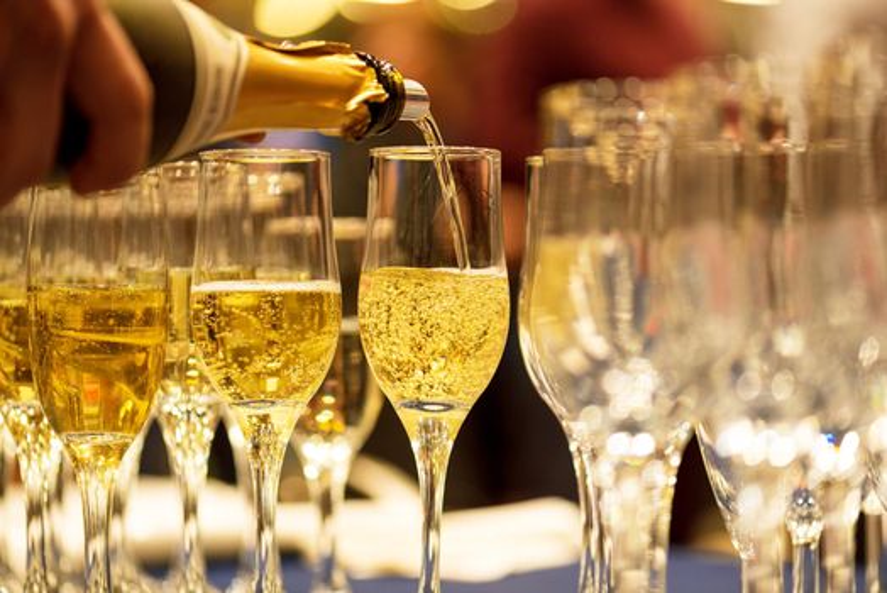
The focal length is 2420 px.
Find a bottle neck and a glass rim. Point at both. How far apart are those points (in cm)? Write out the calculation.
Bottle neck: at (320, 92), depth ≈ 98.8 cm
Glass rim: at (263, 155), depth ≈ 99.6 cm
Offset across the image ≈ 3.5 cm
Depth offset = 99.6 - 98.8 = 0.8 cm
Distance = √(offset across the image² + depth offset²) = √(3.5² + 0.8²) = 3.6 cm
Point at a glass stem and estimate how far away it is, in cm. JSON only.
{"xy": [192, 524], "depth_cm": 108.6}
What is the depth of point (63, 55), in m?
0.827
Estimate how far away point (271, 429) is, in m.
1.008
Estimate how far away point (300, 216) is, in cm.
99.5
